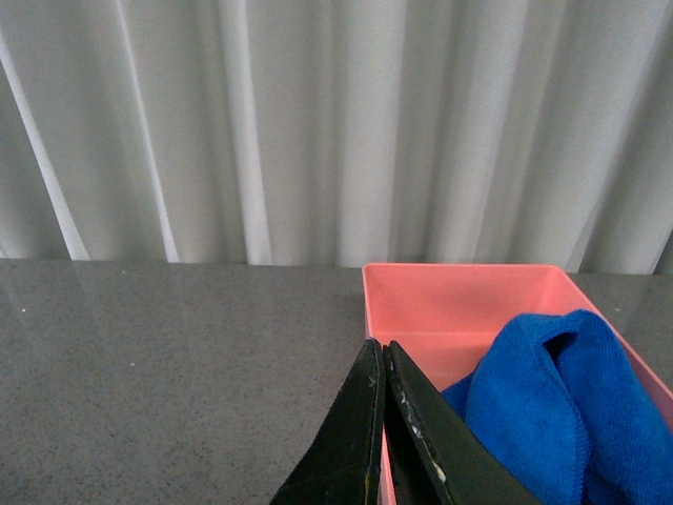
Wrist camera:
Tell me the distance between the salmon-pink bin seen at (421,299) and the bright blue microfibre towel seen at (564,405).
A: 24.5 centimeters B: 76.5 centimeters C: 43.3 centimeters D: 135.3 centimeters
A

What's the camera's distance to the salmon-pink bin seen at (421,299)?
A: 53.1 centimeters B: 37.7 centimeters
A

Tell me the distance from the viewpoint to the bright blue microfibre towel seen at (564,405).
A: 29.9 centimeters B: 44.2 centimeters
A

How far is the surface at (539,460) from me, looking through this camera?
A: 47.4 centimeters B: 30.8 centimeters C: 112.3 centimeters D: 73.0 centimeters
B

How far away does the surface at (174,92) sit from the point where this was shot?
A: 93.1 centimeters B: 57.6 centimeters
B

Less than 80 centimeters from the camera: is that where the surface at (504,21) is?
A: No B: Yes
B

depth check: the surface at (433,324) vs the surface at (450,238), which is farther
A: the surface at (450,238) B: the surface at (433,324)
A

